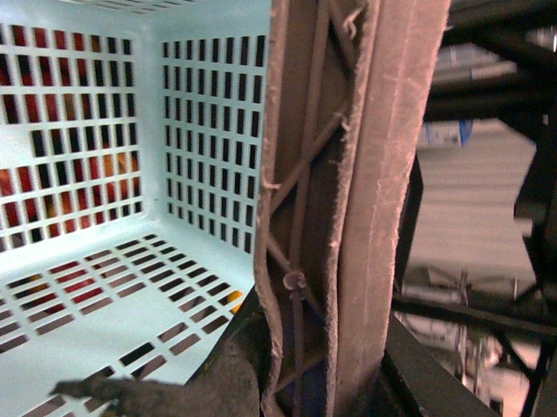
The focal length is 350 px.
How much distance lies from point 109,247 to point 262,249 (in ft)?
1.046

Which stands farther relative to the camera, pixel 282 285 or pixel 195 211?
pixel 195 211

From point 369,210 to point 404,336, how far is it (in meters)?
0.029

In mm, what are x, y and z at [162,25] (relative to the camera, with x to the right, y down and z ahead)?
(-100, -159, 303)

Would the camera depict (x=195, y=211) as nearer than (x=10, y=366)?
No

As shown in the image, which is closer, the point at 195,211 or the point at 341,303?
the point at 341,303

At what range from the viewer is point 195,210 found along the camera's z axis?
35.5cm

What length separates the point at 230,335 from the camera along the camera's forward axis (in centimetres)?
7.2

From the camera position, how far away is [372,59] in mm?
68

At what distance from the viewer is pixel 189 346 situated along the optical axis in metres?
0.255

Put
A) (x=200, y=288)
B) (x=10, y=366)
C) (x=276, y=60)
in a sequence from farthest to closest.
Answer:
(x=200, y=288)
(x=10, y=366)
(x=276, y=60)

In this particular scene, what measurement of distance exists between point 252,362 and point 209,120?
0.273m

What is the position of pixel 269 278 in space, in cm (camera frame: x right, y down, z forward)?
(-0.2, 1.5, 7.3)

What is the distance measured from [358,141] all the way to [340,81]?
0.042ft

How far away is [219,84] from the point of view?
0.974 ft

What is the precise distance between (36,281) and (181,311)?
127 mm

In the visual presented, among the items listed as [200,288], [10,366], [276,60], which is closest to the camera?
[276,60]

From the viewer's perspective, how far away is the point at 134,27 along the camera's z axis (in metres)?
0.304

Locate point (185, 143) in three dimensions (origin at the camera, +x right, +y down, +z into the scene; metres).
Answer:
(-0.090, -0.062, 0.340)

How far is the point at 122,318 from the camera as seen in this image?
272 mm

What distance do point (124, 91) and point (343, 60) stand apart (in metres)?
0.303

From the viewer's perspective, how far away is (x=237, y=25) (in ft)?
0.886

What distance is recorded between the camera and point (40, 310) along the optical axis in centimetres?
26.8
